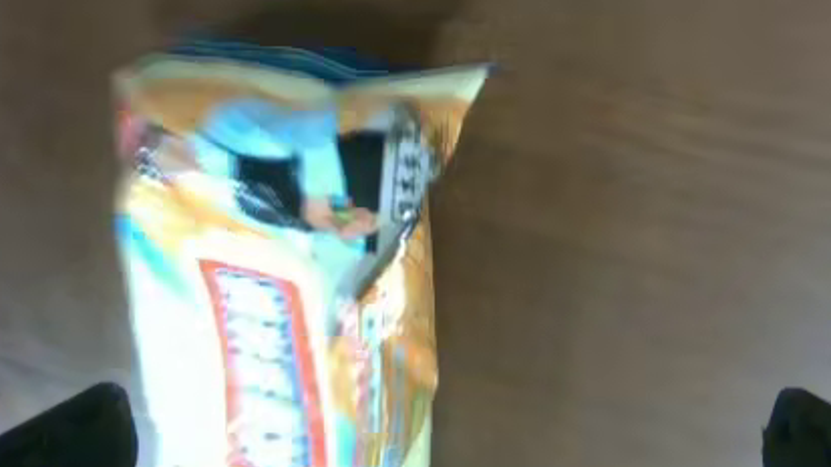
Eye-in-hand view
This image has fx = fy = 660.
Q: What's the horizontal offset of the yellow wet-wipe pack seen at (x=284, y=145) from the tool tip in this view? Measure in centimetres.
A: Maybe 4.6 centimetres to the left.
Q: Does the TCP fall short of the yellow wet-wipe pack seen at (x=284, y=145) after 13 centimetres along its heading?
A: no
